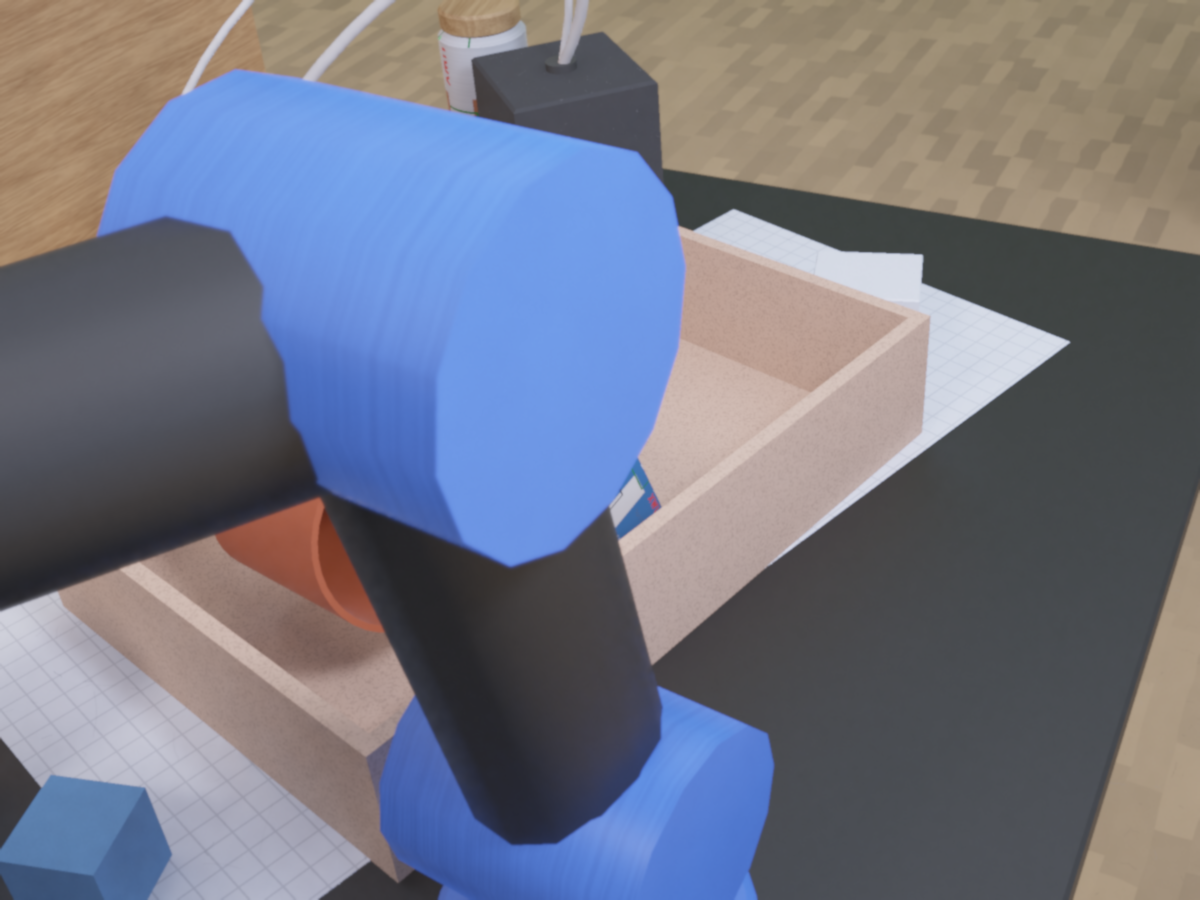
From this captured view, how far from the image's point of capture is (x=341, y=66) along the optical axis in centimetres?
295.5

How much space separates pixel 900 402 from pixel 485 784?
0.41m

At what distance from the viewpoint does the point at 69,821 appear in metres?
0.55

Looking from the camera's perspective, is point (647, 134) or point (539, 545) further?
point (647, 134)

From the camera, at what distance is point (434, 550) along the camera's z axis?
32.9cm

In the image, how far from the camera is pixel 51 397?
0.895 feet

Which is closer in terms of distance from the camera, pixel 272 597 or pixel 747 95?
pixel 272 597

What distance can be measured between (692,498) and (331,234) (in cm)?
37.3

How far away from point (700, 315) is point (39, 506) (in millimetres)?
603

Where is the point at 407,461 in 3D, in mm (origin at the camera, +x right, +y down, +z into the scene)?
(-37, 2, 272)

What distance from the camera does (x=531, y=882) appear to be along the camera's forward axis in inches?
17.05

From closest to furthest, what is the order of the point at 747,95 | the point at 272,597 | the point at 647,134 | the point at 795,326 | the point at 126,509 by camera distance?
the point at 126,509
the point at 272,597
the point at 795,326
the point at 647,134
the point at 747,95

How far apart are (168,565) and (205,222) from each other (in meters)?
0.48

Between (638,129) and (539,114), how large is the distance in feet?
0.22

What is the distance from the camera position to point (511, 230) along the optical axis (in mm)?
266

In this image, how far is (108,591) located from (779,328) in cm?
38.5

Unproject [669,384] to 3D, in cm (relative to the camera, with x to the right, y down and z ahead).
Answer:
(4.1, -3.8, 83.2)

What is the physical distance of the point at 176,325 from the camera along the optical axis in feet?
0.91

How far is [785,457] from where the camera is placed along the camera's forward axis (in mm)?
677

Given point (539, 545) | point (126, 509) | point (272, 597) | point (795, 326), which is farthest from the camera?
point (795, 326)

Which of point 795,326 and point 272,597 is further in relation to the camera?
point 795,326

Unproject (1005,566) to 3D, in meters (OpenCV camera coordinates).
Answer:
(0.197, 0.056, 0.690)

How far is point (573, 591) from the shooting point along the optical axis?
0.36m
